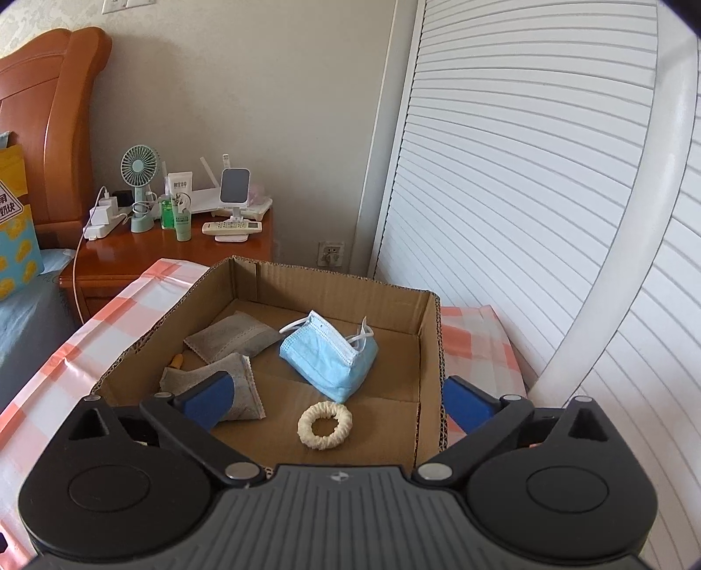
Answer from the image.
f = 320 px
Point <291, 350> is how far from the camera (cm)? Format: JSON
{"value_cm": 31.2}
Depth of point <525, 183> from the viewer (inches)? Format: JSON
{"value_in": 15.5}
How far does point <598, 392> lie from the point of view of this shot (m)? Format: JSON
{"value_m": 0.246}
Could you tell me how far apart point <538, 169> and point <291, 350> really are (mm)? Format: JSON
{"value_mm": 399}
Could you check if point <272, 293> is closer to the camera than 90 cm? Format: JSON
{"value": true}
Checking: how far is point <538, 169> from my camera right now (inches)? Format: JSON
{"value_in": 14.4}
